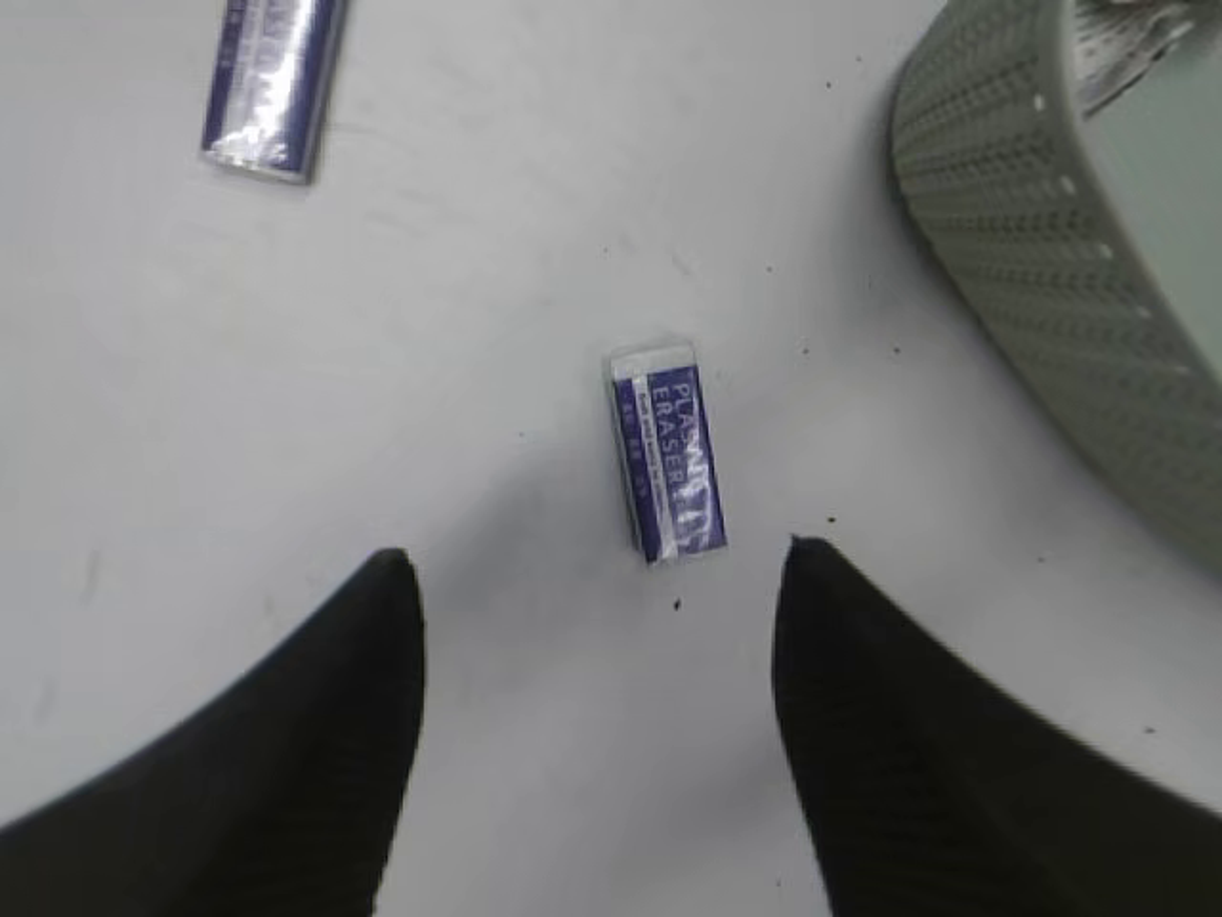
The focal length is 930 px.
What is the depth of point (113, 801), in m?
0.068
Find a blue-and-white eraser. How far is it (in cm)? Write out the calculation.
Position in the image: (655, 383)
Opposite edges: (650, 350), (683, 556)
Size in the image = sqrt((683 - 650)**2 + (556 - 350)**2) = 209 px
Physical size ~ 4.9 cm
Depth = focal length * physical size / size in the image = 930 * 4.9 / 209 = 21.8 cm
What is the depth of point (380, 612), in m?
0.098
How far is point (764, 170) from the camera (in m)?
0.220
